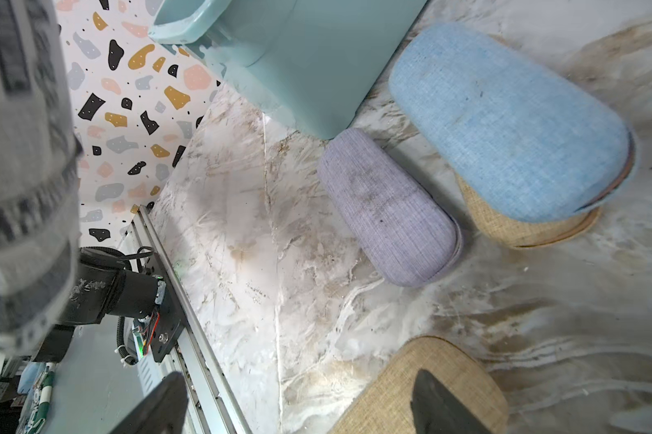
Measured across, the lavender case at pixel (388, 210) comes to 59 millimeters.
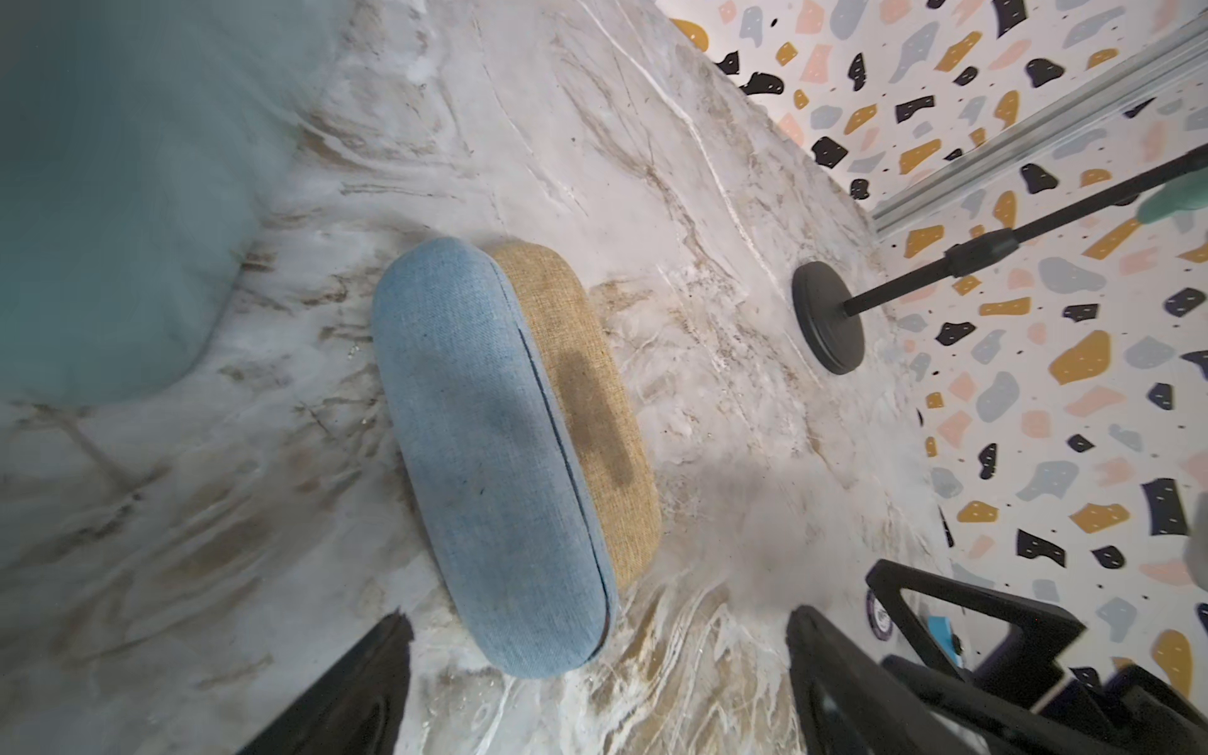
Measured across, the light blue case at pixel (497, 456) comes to 103 millimeters.
